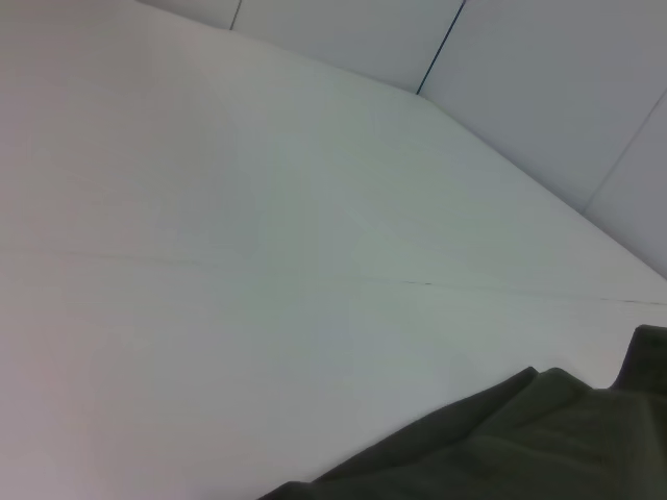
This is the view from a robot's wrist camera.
Is the surface at (x=235, y=26) nearer the camera than the shirt near (x=521, y=443) is? Return JSON.
Answer:
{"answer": false}
Is the surface at (x=596, y=25) nearer the camera than the surface at (x=380, y=58) is? Return JSON.
Answer:
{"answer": true}
Is the surface at (x=398, y=477) nearer the camera than the surface at (x=336, y=69) is? Return JSON.
Answer:
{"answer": true}
Work out how far the surface at (x=118, y=228) is from the camera's viewpoint. In m, please. Return JSON.
Answer:
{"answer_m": 0.348}
Depth estimate for the surface at (x=499, y=468), please. In m, please. Return JSON.
Answer:
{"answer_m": 0.307}
Find the real distance, not the image one, between the shirt near (x=521, y=443) and the surface at (x=499, y=468). In m, please. Return JSON.
Answer:
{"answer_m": 0.032}
In the actual world, the surface at (x=235, y=26) is how far from the surface at (x=118, y=228), in m? Return JSON.
Answer:
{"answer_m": 0.629}
